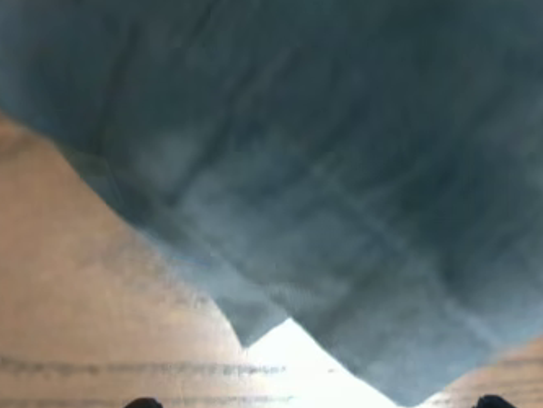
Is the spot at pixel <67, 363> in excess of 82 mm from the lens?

Yes

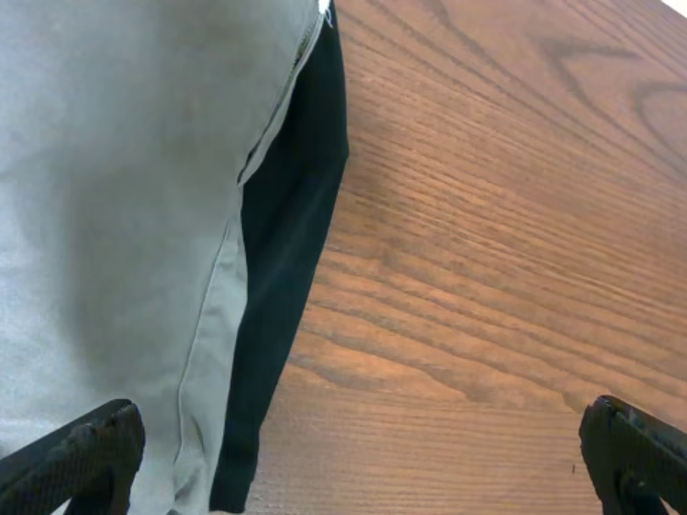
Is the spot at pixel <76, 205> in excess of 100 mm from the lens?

Yes

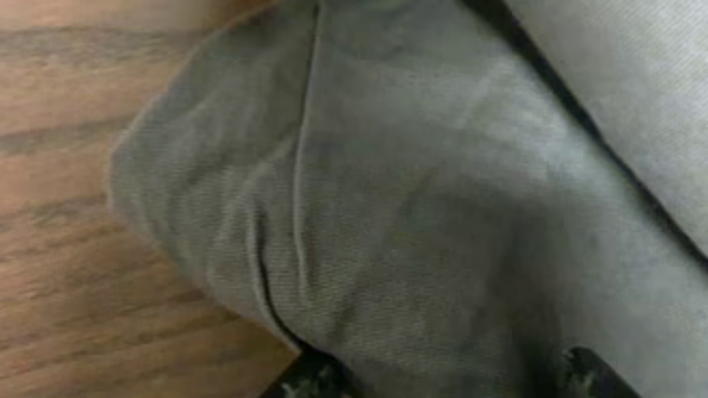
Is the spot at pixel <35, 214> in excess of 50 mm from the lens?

Yes

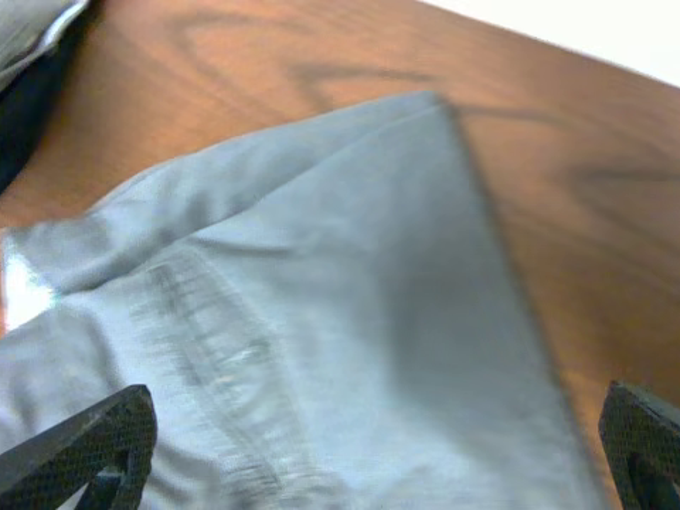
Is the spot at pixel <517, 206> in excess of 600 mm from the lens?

No

